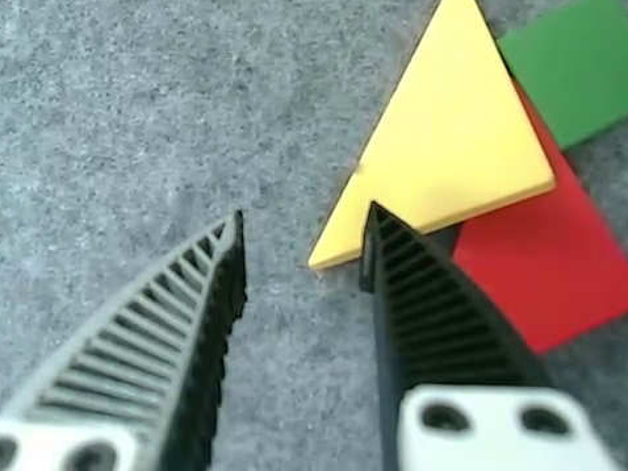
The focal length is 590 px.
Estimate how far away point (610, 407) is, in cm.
15.2
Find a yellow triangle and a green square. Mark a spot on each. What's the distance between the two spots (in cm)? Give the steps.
Yellow triangle: at (451, 136), depth ~ 15.8 cm
Green square: at (589, 63), depth ~ 16.2 cm
Difference in the image plane ~ 4.3 cm
Depth difference = 16.2 - 15.8 = 0.4 cm
Total distance = sqrt(difference in the image plane**2 + depth difference**2) = sqrt(4.3**2 + 0.4**2) = 4.3 cm
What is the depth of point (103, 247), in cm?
18.2
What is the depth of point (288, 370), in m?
0.166
